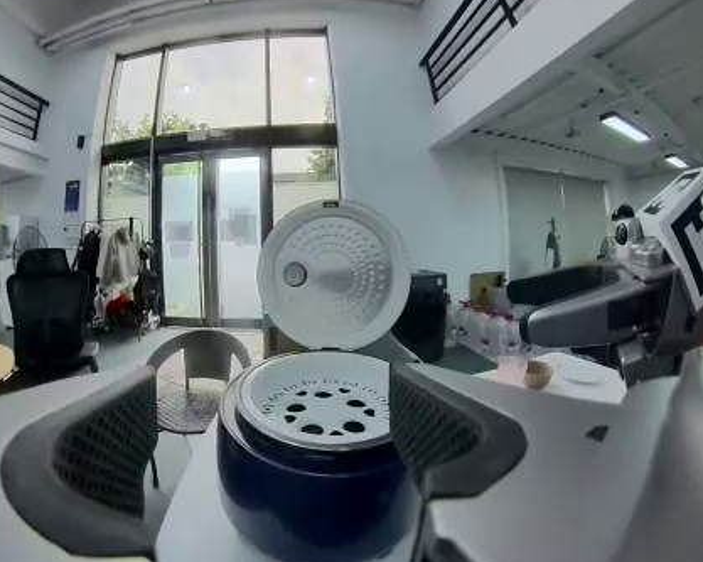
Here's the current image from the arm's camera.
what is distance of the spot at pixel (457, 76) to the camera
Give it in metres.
2.960 m
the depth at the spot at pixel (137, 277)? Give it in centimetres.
284.9 cm
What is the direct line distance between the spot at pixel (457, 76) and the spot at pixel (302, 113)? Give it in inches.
93.3 in
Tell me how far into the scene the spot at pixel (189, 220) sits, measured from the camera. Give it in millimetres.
3298 mm
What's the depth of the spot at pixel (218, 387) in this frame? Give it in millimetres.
1384 mm
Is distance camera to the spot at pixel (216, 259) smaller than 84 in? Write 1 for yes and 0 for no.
0
